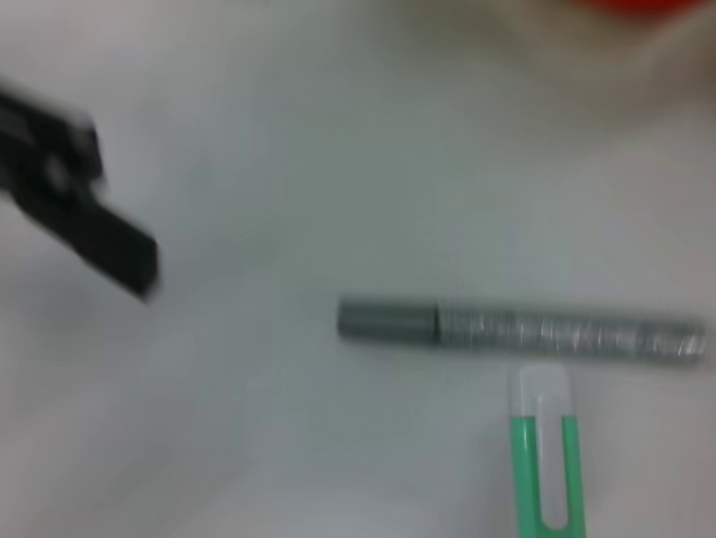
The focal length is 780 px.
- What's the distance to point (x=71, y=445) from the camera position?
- Around 26.5 cm.
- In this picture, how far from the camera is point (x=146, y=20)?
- Around 31.3 cm.
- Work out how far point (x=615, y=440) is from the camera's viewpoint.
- Around 24.3 cm.
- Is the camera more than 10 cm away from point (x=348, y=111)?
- Yep.
